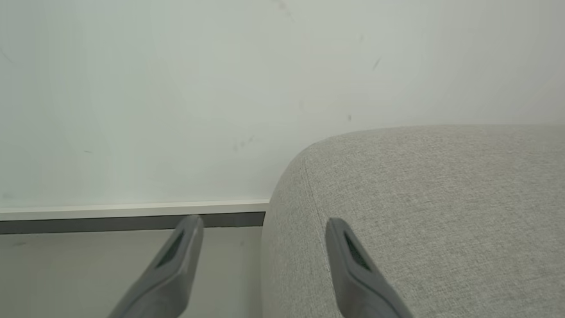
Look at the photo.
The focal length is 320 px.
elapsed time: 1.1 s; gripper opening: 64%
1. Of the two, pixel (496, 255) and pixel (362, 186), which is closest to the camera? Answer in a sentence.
The closer one is pixel (496, 255).
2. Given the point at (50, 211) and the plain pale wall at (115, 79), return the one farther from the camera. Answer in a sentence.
The farther one is the point at (50, 211).
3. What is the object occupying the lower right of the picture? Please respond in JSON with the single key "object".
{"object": "rounded grey fabric-covered object, resembling upholstered furniture"}
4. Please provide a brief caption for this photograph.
Gripper facing a scuffed pale wall
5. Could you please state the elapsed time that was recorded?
The recorded elapsed time is 1.1 s.
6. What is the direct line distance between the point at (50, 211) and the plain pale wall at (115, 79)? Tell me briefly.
About 12.8 inches, straight-line.
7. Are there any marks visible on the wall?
Yes, several faint marks.
